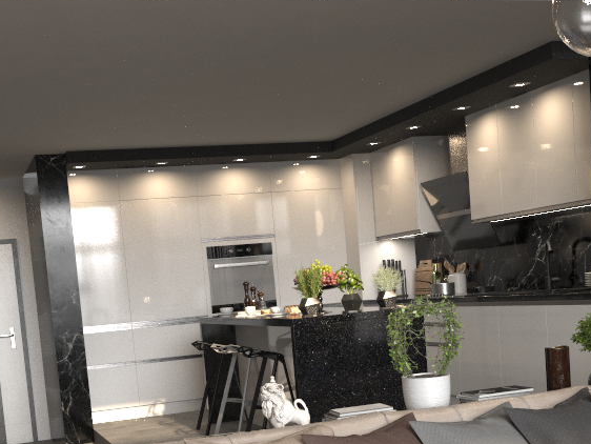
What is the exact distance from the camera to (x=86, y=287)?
832 cm

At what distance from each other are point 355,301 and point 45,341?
391 centimetres

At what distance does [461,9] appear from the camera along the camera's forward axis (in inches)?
192

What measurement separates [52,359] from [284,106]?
10.6 ft

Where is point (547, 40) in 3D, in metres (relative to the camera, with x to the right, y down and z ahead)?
(1.46, -1.03, 5.72)

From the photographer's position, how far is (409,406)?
4063mm

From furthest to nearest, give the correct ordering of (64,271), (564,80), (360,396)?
(64,271) → (564,80) → (360,396)

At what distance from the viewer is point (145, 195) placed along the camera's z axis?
8.60 meters

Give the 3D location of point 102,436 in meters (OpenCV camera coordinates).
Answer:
(-1.61, 1.76, 7.42)

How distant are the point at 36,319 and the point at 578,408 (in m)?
6.65

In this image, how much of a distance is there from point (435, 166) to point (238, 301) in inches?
86.6

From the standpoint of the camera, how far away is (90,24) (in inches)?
176

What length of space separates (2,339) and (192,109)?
146 inches

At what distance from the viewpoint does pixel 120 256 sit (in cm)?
846

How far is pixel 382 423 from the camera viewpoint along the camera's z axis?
3.60 meters

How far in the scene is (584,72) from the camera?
618cm

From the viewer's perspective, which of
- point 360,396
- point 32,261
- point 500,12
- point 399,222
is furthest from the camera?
point 32,261

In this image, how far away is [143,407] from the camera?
27.6ft

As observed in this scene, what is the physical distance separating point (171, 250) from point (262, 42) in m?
3.86

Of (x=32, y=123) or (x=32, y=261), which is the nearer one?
(x=32, y=123)

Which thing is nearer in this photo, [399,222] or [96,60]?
[96,60]

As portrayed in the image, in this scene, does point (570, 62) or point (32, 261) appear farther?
point (32, 261)

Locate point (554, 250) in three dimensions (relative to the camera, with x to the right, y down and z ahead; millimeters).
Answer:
(1958, 234, 7155)
